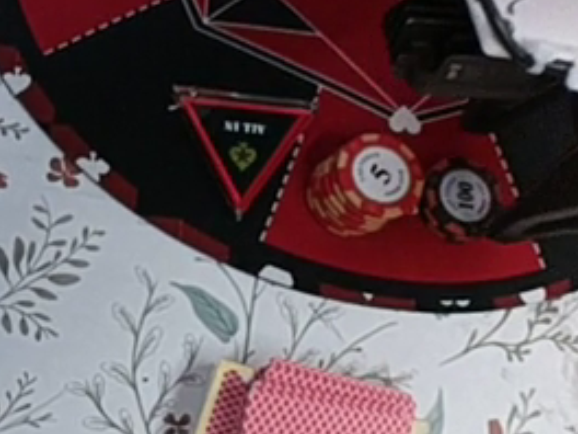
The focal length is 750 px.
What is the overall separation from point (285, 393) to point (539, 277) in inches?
5.94

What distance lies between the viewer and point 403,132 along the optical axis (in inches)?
14.38

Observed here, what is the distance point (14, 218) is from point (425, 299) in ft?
0.617

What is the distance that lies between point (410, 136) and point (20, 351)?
0.685ft

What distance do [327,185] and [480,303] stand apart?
91mm

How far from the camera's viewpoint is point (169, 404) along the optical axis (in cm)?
29.8

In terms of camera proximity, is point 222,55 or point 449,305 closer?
point 449,305

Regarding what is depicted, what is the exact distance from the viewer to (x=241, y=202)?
333mm

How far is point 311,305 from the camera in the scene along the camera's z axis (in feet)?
1.070

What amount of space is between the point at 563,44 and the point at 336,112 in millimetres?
153

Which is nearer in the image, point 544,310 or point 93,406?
point 93,406

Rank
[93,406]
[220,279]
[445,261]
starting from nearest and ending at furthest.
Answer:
1. [93,406]
2. [220,279]
3. [445,261]

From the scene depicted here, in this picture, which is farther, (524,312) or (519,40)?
(524,312)

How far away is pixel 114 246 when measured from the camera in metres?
0.317

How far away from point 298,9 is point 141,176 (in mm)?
126

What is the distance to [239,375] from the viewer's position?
11.34 inches

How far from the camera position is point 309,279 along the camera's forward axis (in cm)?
32.8

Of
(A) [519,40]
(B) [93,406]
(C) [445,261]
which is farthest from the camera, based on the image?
(C) [445,261]

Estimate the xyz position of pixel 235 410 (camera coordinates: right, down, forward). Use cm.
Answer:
(-1.9, 7.4, 28.0)

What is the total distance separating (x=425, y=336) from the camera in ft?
1.088

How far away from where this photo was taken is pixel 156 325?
30.8cm

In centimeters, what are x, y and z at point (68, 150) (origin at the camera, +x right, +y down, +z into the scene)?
(-9.9, -3.1, 32.7)

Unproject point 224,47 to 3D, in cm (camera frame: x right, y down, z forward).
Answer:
(-3.1, -8.4, 36.3)
